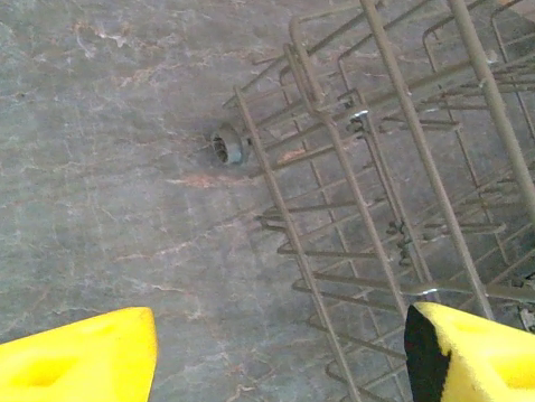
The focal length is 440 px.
- Find the depth of the rack wheel at (231, 147). Roughly is fine.
- 13 inches
- Horizontal alignment with the rack wheel at (231, 147) requires moving which way, left or right?
- left
